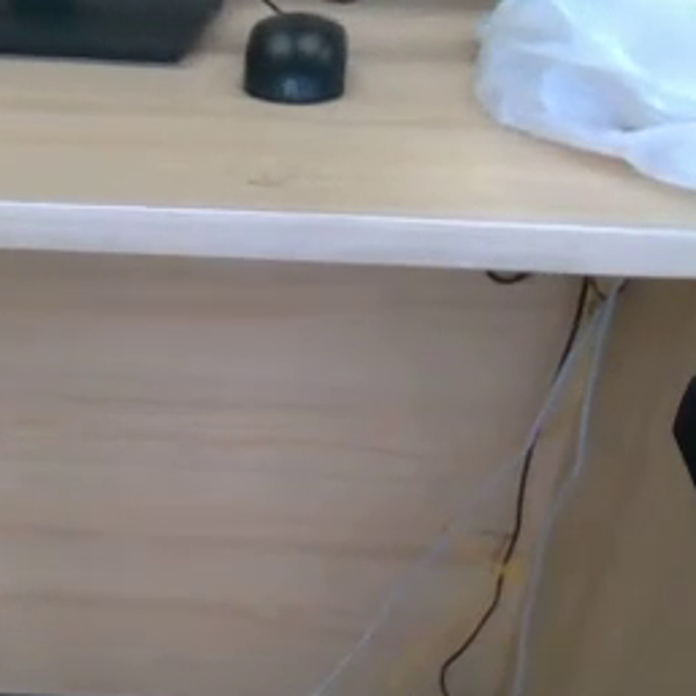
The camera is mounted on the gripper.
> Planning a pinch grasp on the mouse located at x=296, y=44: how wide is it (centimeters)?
4.8
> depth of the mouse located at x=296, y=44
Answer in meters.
0.421
